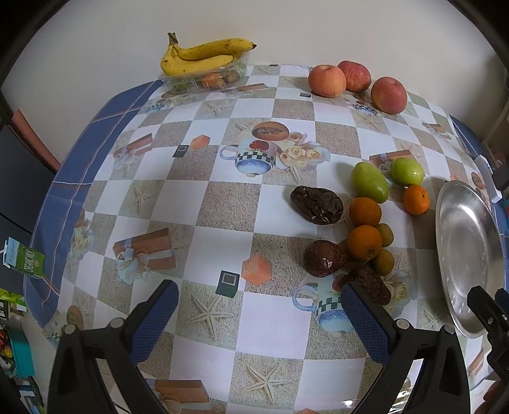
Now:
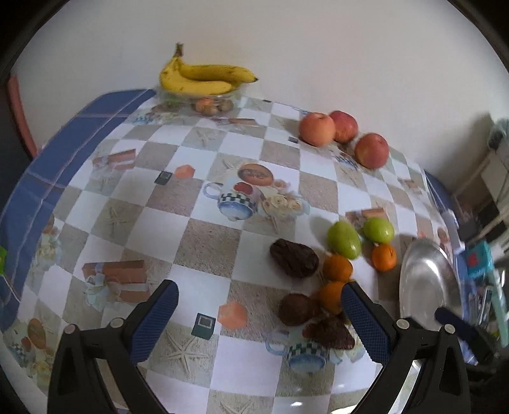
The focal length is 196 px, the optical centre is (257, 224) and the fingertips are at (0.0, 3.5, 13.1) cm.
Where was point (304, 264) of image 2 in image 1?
[328, 209]
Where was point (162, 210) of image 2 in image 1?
[182, 180]
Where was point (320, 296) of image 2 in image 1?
[348, 243]
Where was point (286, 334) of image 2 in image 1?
[314, 287]
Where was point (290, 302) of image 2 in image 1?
[316, 252]
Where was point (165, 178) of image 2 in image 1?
[182, 151]
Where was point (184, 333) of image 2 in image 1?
[209, 293]
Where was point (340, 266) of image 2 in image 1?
[367, 209]
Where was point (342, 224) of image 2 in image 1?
[365, 165]
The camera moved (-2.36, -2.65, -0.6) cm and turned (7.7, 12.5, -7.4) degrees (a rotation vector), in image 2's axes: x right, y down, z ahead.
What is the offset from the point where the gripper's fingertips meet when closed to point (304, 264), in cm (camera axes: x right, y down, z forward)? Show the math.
In image 1: (328, 209)
Lens distortion: small
Corrected for the turn = (328, 209) rotated by (-7.7, -12.5, 7.4) degrees = (282, 242)
Shift in x = 282 − 304 = -22 px
Pixels from centre = 282 − 257 = 25 px
Depth = (focal length × move right − pixels from centre × move ahead) / shift = (196 × (-2.36) − 25 × (-0.6)) / (-22) = (-462.56 − (-15)) / (-22) = -447.56 / (-22) = 20.3 cm
Right of the camera ≈ 5.1 cm
Down from the camera ≈ 4.3 cm
Offset = (right, down, depth) − fingertips = (5.1, 4.3, 20.3) − (0.0, 3.5, 13.1) = (5.1, 0.8, 7.2) cm
Between the fingers? no
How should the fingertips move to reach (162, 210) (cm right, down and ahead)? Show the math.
In image 1: (182, 180)
Lens distortion: too large to triangulate
Depth by eye ≈ 23.1 cm
Right of the camera ≈ -12.3 cm
Down from the camera ≈ -1.7 cm
Offset = (right, down, depth) − fingertips = (-12.3, -1.7, 23.1) − (0.0, 3.5, 13.1) = (-12.3, -5.2, 10.0) cm
Between the fingers? no
